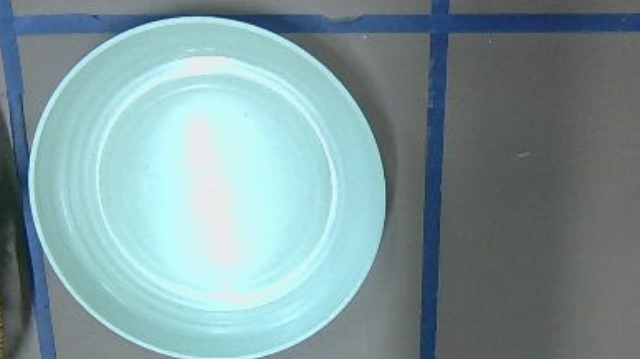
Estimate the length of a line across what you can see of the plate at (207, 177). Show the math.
Physical span ≈ 19.4 cm
Edges: (30, 189), (384, 189)
Span in pixels = 384 - 30 = 354 px
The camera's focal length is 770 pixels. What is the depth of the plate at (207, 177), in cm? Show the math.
Distance from the camera = focal length · physical span / span in pixels = 770 · 19.4 / 354 = 42.2 cm
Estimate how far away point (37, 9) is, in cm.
42.1
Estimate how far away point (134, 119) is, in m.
0.430
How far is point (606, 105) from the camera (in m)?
0.433
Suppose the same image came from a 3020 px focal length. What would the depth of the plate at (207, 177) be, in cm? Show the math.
Distance from the camera = focal length · physical span / span in pixels = 3020 · 19.4 / 354 = 165.5 cm
